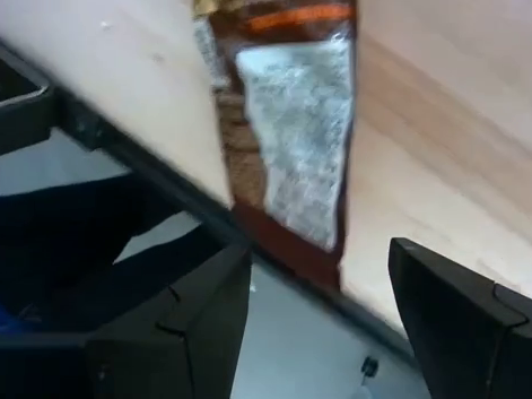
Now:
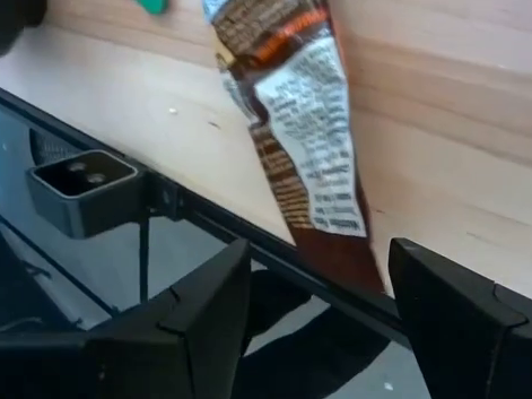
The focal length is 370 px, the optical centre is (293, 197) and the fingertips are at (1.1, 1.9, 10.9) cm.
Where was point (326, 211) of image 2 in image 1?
[289, 206]
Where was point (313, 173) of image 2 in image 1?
[284, 166]
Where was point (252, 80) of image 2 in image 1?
[235, 45]
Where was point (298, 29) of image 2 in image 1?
[315, 19]
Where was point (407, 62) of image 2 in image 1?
[399, 72]
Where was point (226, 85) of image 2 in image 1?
[197, 32]
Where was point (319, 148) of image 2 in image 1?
[299, 146]
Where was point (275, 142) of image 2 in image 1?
[245, 119]
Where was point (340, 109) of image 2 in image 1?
[339, 120]
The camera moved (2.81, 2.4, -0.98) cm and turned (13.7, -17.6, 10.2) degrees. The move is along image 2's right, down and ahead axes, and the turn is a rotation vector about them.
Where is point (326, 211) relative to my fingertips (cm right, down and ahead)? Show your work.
Same point in image 1: (289, 206)
Lens distortion: small
Corrected for the turn = (289, 206) rotated by (-13.7, 17.6, -10.2) degrees = (418, 289)
Disparity in x = 418 - 326 = 92 px
Pixels from centre = 418 - 293 = 125 px
Depth = (focal length × move right - pixels from centre × move ahead) / disparity = (370 × 2.81 - 125 × (-0.98)) / 92 = (1039.7 - (-122.5)) / 92 = 1162.2 / 92 = 12.6 cm
Right of the camera = (x - centre x) × depth / focal length = (326 - 293) × 12.6 / 370 = 1.1 cm
Down from the camera = (y - centre y) × depth / focal length = (211 - 197) × 12.6 / 370 = 0.5 cm
Offset = (right, down, depth) - fingertips = (1.1, 0.5, 12.6) - (1.1, 1.9, 10.9) = (0.0, -1.4, 1.7) cm
Would the fingertips close on that exact spot? no
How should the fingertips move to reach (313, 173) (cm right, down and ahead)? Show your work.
Same point in image 1: (284, 166)
Lens distortion: small
Corrected for the turn = (284, 166) rotated by (-13.7, 17.6, -10.2) degrees = (403, 247)
Disparity in x = 403 - 313 = 90 px
Pixels from centre = 403 - 293 = 110 px
Depth = (focal length × move right - pixels from centre × move ahead) / disparity = (370 × 2.81 - 110 × (-0.98)) / 90 = (1039.7 - (-107.8)) / 90 = 1147.5 / 90 = 12.8 cm
Right of the camera = (x - centre x) × depth / focal length = (313 - 293) × 12.8 / 370 = 0.7 cm
Down from the camera = (y - centre y) × depth / focal length = (173 - 197) × 12.8 / 370 = -0.8 cm
Offset = (right, down, depth) - fingertips = (0.7, -0.8, 12.8) - (1.1, 1.9, 10.9) = (-0.4, -2.7, 1.9) cm
Would the fingertips close on that exact spot? no
